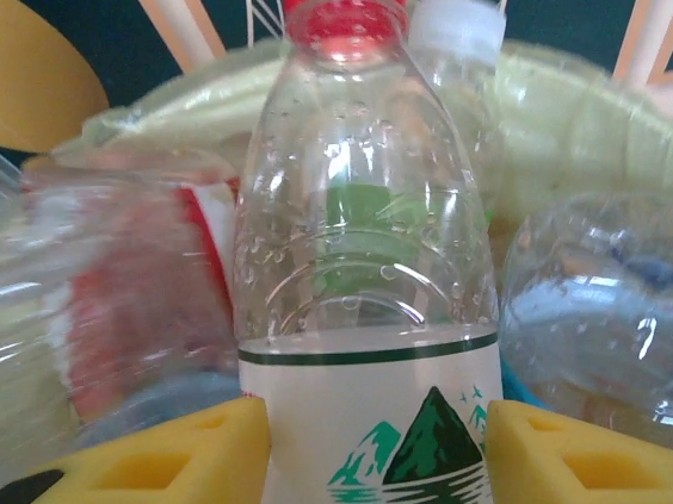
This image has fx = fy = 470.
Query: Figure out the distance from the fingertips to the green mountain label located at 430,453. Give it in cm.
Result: 1.3 centimetres
